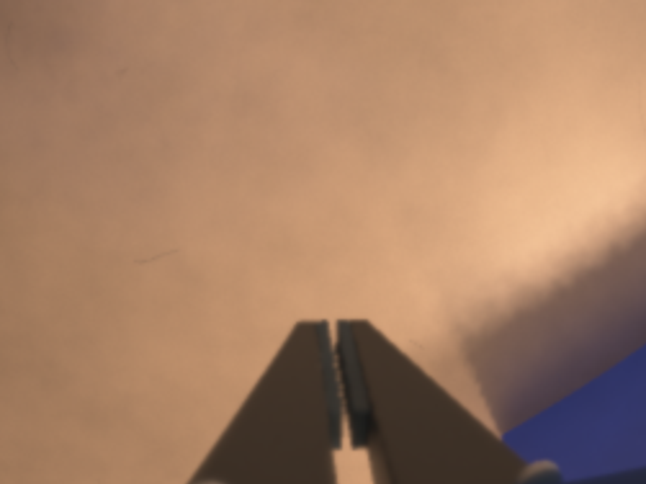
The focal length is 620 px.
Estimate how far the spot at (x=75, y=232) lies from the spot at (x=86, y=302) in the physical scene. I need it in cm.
2.5 cm
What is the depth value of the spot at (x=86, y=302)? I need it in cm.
19.4 cm
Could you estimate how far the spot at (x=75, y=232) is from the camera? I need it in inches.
7.3 in
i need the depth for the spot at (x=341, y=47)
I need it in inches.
6.8 in
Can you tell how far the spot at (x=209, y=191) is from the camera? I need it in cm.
18.4 cm
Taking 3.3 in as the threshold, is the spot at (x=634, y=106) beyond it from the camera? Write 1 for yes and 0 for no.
1
